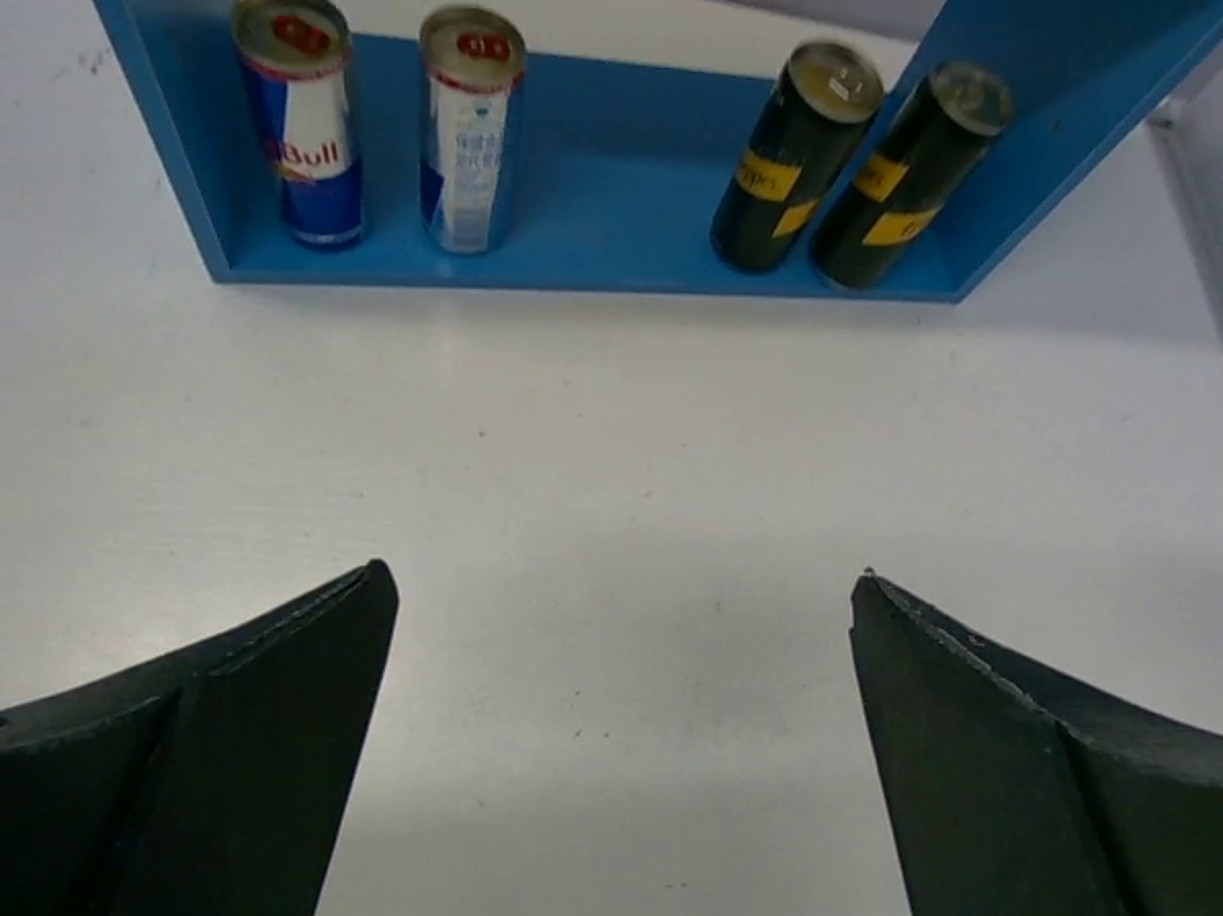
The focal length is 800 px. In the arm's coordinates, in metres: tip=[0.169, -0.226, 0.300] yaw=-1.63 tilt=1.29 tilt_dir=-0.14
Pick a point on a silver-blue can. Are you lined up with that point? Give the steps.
Silver-blue can: pixel (472, 50)
Spot straight below the gripper: (483, 744)
Error right in the image ≈ -0.048 m
Error up in the image ≈ 0.308 m
Image right, in the arm's axes = (cos(yaw), sin(yaw)) = (cos(-1.63), sin(-1.63)) = (-0.059, -0.998)
Image up, in the arm's axes = (-sin(yaw), cos(yaw)) = (0.998, -0.059)
Move = error right × image right + error up × image up = -0.048 × (-0.059, -0.998) + 0.308 × (0.998, -0.059) = (0.310, 0.030) m
New position = tip + move = (0.169, -0.226) + (0.310, 0.030) = (0.479, -0.196) m
Length of the move = √(0.310² + 0.030²) = 0.311 m
Lined up (within 0.02 m)? 0.311 ≥ 0.02, so no
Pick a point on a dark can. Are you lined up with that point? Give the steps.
Dark can: pixel (826, 97)
Spot straight below the gripper: (483, 744)
Error right in the image ≈ 0.133 m
Error up in the image ≈ 0.316 m
Image right, in the arm's axes = (cos(yaw), sin(yaw)) = (cos(-1.63), sin(-1.63)) = (-0.059, -0.998)
Image up, in the arm's axes = (-sin(yaw), cos(yaw)) = (0.998, -0.059)
Move = error right × image right + error up × image up = 0.133 × (-0.059, -0.998) + 0.316 × (0.998, -0.059) = (0.308, -0.151) m
New position = tip + move = (0.169, -0.226) + (0.308, -0.151) = (0.477, -0.377) m
Length of the move = √(0.308² + (-0.151)²) = 0.343 m
Lined up (within 0.02 m)? 0.343 ≥ 0.02, so no
